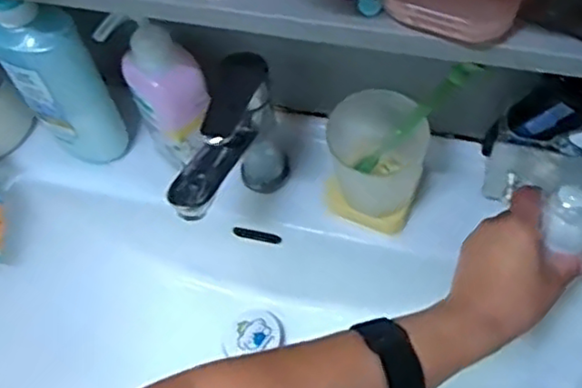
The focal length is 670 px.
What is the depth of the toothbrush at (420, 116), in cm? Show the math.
Opposite edges: (358, 170), (472, 63)
Real size across the view: about 13.5 cm
Size in the image = sqrt((472 - 358)^2 + (170 - 63)^2) = 156 px
Distance from the camera = focal length * real size / size in the image = 670 * 13.5 / 156 = 58.0 cm
